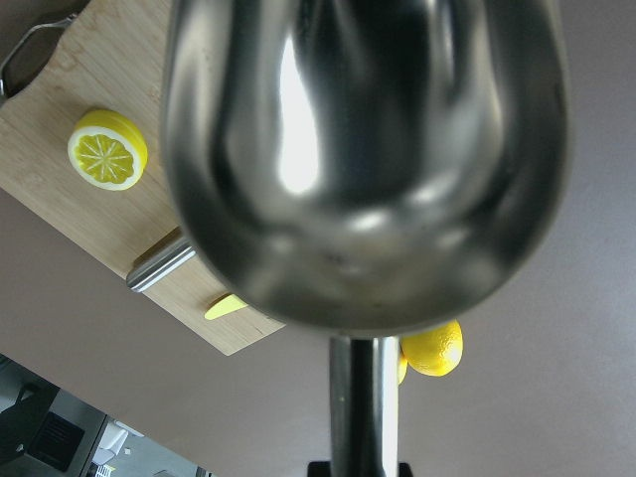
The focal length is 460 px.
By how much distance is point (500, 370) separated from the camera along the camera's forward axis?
1.850ft

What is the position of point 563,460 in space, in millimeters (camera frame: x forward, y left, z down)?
(682, -365, 334)

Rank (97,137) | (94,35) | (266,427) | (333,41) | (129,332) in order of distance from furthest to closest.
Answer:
1. (266,427)
2. (129,332)
3. (97,137)
4. (94,35)
5. (333,41)

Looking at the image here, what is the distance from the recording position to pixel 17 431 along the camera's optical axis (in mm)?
1556

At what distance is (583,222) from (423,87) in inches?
13.67

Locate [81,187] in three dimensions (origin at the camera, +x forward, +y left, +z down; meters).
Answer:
(0.411, 0.212, -0.044)

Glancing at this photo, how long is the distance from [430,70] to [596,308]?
447 mm

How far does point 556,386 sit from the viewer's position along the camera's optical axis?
1.895ft

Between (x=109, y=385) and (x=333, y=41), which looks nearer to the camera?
(x=333, y=41)

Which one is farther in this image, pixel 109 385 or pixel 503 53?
pixel 109 385

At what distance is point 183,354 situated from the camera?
0.570 metres

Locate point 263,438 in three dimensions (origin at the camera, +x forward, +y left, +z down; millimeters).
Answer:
(679, 82, 298)

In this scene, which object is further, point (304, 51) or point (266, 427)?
point (266, 427)

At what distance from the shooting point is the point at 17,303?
528 millimetres

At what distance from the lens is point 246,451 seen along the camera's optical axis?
0.704 m

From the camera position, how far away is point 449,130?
0.518 feet

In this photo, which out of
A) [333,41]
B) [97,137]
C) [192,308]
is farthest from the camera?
[192,308]

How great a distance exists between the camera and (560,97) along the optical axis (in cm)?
19.1

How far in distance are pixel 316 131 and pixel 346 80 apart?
0.020 meters

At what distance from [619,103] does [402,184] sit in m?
0.312

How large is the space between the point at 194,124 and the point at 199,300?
1.172 ft

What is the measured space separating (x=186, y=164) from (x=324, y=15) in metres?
0.067

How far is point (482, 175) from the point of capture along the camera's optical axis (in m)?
0.158
